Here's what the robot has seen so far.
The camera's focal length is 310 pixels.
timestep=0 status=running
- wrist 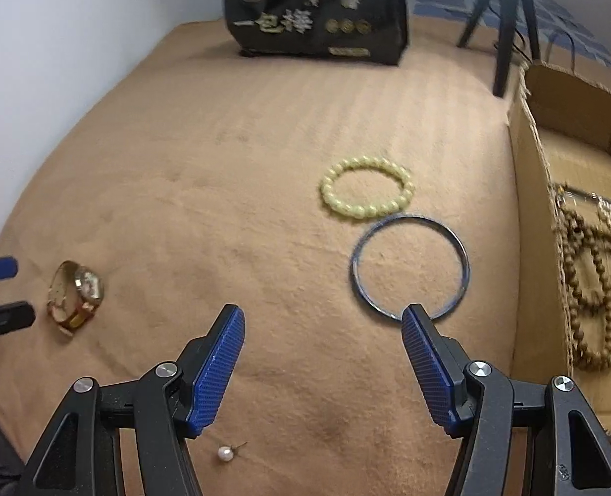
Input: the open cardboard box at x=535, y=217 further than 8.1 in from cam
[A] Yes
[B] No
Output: B
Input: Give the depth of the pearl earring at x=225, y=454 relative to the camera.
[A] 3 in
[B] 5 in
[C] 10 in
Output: B
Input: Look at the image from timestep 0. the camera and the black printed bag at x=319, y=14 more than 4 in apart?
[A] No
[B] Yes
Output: B
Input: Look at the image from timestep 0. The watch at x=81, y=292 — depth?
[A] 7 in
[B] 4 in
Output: A
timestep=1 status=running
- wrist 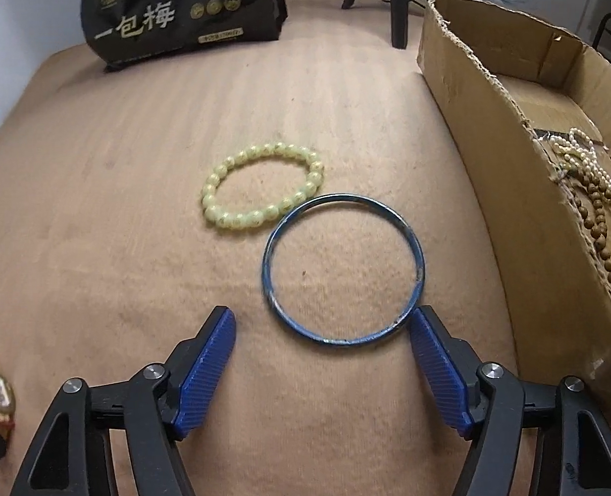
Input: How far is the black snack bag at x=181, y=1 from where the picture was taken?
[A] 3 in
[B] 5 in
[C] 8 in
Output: C
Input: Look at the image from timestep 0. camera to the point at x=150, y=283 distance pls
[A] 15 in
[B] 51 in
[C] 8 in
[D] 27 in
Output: C
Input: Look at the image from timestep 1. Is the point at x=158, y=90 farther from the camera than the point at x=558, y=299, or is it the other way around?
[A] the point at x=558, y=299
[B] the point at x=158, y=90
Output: B
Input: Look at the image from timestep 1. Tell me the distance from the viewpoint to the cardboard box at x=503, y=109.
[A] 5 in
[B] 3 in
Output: B
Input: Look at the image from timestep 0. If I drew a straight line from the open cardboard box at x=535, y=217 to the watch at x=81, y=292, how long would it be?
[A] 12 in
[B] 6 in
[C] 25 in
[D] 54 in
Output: A
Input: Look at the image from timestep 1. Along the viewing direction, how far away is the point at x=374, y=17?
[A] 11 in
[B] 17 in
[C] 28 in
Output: A
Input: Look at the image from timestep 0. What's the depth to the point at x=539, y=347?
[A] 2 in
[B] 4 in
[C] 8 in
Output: B
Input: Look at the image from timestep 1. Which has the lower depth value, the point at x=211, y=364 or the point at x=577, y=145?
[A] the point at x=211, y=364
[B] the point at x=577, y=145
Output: A
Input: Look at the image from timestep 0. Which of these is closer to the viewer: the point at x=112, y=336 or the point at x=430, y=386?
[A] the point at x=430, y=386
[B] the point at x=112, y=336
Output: A
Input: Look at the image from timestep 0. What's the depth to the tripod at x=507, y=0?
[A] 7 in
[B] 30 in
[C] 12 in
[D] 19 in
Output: A
